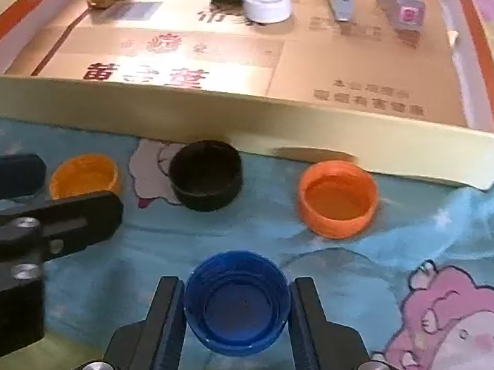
Query: Planning a pinch grasp on the black cap at pixel (206,176): how wide is it?
Result: 1.2 inches
Query: I'd like the distance from the camera to the blue cap at pixel (238,297).
Result: 4.9 inches
Query: What's the camera's distance to the black cap at pixel (206,176)?
Result: 7.1 inches
